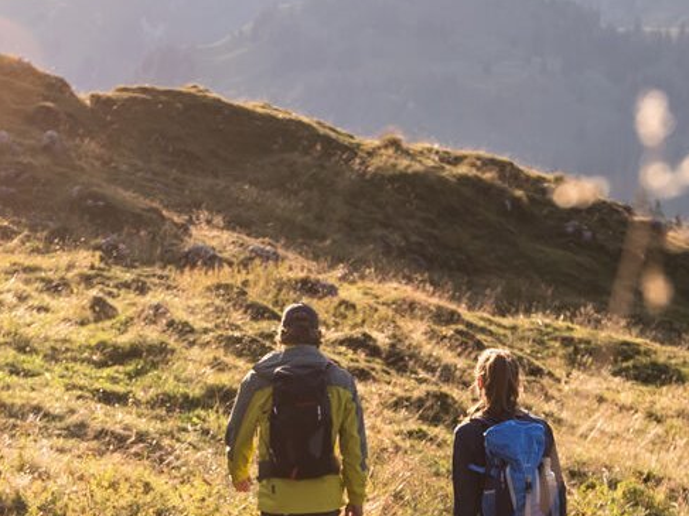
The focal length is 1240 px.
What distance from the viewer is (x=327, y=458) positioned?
10.4 metres

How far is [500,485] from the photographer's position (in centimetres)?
992

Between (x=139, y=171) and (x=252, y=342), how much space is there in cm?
1413

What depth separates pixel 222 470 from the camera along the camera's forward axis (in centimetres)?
1544

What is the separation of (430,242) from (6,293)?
50.9ft

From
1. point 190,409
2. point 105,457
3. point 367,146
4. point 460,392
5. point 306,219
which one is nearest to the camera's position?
point 105,457

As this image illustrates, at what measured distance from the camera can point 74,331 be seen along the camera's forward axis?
19.7m

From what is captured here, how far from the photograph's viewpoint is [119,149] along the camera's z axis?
117 ft

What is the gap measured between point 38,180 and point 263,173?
948 cm

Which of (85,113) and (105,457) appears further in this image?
(85,113)

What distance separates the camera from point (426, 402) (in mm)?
20282

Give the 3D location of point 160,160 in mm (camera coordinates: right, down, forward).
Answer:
(-5455, -2871, 36018)

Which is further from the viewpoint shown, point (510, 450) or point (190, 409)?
point (190, 409)

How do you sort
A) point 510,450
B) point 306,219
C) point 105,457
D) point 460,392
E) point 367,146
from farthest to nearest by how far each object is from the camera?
1. point 367,146
2. point 306,219
3. point 460,392
4. point 105,457
5. point 510,450

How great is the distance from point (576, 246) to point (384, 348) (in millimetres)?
15748

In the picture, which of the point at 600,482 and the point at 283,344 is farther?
the point at 600,482

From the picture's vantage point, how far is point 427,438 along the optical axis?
61.1 ft

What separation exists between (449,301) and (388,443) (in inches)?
449

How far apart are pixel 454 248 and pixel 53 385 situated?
736 inches

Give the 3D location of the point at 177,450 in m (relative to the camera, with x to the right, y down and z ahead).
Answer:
(-2.16, 2.45, 15.74)

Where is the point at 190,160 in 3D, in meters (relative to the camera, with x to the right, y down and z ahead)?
(-4.67, -2.93, 36.75)

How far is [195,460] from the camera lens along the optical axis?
611 inches

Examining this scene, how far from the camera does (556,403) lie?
22405mm
